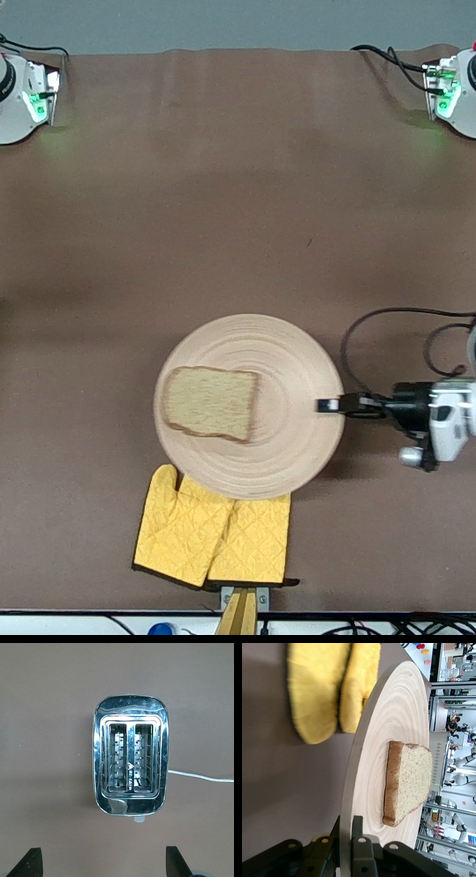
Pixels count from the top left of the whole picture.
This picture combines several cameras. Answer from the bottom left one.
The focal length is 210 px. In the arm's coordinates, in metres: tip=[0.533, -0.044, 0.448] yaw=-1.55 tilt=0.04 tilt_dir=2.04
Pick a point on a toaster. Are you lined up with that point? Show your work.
Toaster: at (129, 753)
Spot straight below the gripper: (117, 779)
Offset right in the image ≈ 0.030 m
Offset up in the image ≈ 0.064 m
Image right, in the arm's axes = (cos(yaw), sin(yaw)) = (cos(-1.55), sin(-1.55)) = (0.021, -1.000)
Image up, in the arm's axes = (-sin(yaw), cos(yaw)) = (1.000, 0.021)
Move = offset right · image right + offset up · image up = 0.030 · (0.021, -1.000) + 0.064 · (1.000, 0.021) = (0.065, -0.029) m
Goal = tip + move = (0.533, -0.044) + (0.065, -0.029) = (0.598, -0.073) m
Length of the move = √(0.065² + (-0.029)²) = 0.071 m
Lined up (within 0.02 m)? 0.071 ≥ 0.02, so no
